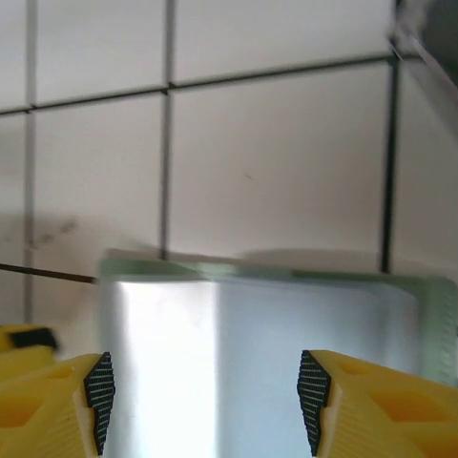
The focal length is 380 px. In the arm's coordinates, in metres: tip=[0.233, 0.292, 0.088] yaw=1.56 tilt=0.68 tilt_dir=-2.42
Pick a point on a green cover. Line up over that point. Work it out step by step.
Green cover: at (436, 293)
Where the gripper would land: (289, 316)
Gap right in the image: about 0.054 m
Gap up in the image: about 0.012 m
Image right, in the arm's axes = (cos(yaw), sin(yaw)) = (cos(1.56), sin(1.56)) = (0.011, 1.000)
Image up, in the arm's axes = (-sin(yaw), cos(yaw)) = (-1.000, 0.011)
Move = gap right * image right + gap up * image up = 0.054 * (0.011, 1.000) + 0.012 * (-1.000, 0.011) = (-0.011, 0.054) m
Target = tip + move = (0.233, 0.292) + (-0.011, 0.054) = (0.222, 0.346) m
Distance to move = sqrt((-0.011)^2 + 0.054^2) = 0.055 m
Lined up to begin with (within 0.02 m)? 0.055 >= 0.02, so no
